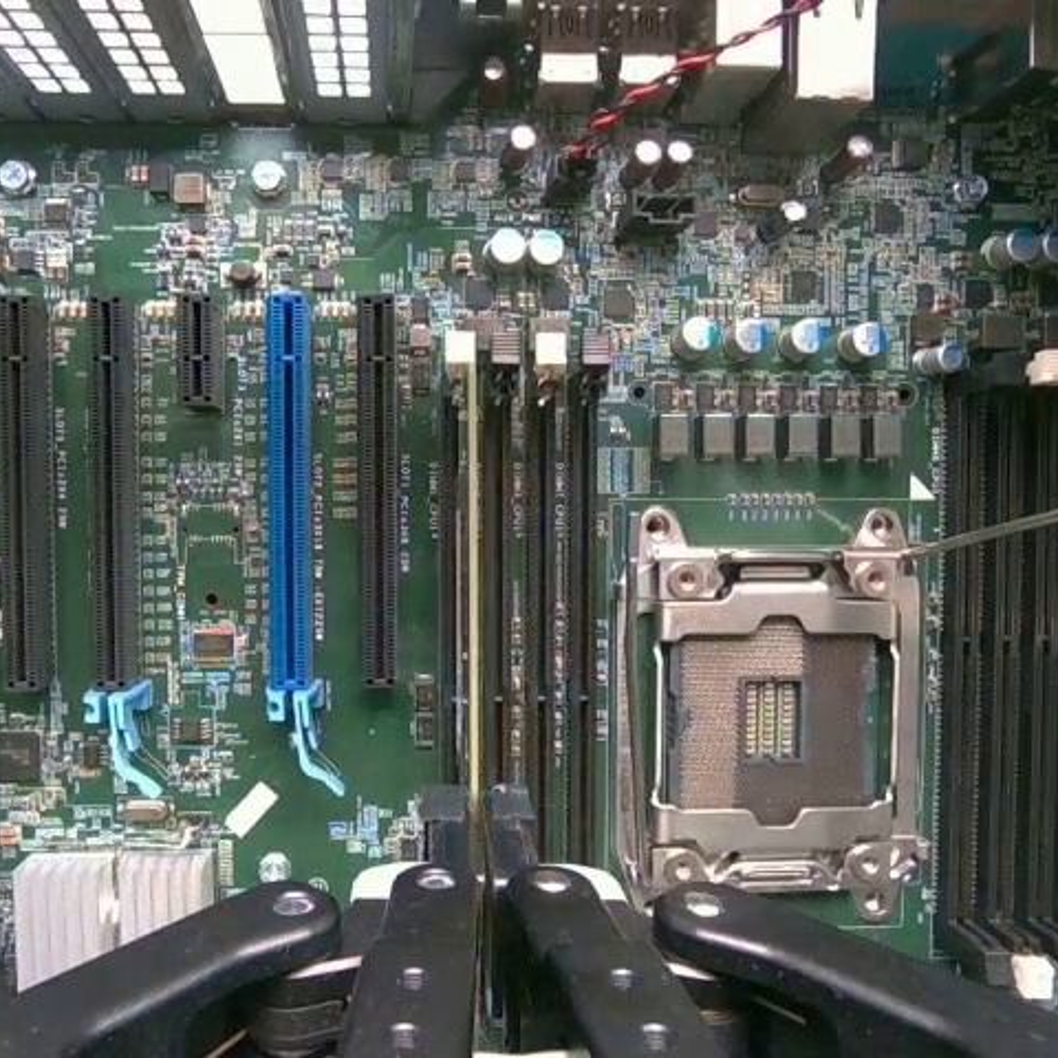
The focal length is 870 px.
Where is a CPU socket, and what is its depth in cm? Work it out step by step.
Location: (776, 765)
Endpoints: (618, 712), (920, 715)
Span in the image = sqrt((920 - 618)**2 + (715 - 712)**2) = 302 px
Actual span ~ 7.7 cm
Distance from the camera = focal length * actual span / span in the image = 870 * 7.7 / 302 = 22.2 cm
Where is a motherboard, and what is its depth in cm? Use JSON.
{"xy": [404, 461], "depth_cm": 21.0}
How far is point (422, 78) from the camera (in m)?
0.202
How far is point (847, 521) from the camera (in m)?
0.215
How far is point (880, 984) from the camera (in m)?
0.086
